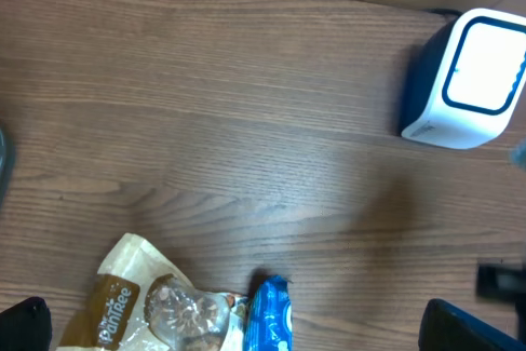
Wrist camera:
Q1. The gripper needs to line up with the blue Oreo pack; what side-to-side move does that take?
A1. right by 3.8cm

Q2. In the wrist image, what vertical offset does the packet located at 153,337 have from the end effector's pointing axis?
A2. down by 20.9cm

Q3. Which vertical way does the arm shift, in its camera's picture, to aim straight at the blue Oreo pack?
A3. down

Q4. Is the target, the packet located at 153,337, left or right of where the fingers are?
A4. left

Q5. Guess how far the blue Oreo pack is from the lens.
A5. 35.0cm

